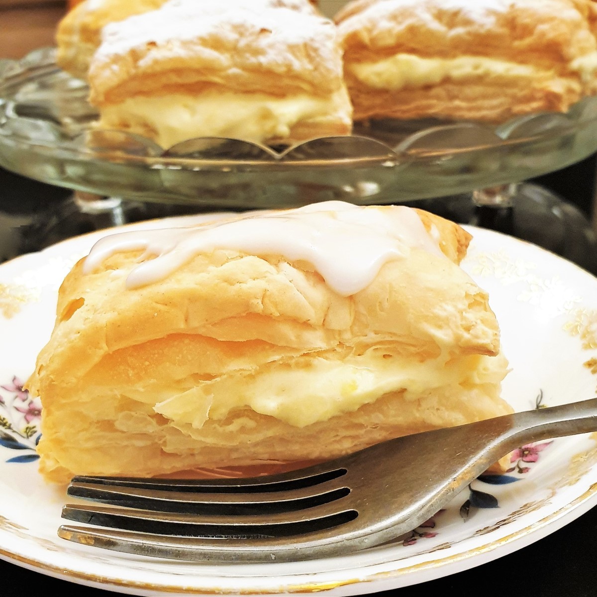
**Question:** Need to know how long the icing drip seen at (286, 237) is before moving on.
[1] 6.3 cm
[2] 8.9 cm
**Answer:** [1]

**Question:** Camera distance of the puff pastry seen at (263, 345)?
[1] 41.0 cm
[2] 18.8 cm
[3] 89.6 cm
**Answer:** [2]

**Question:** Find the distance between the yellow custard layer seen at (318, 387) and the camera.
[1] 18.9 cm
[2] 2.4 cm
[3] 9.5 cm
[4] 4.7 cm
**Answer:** [1]

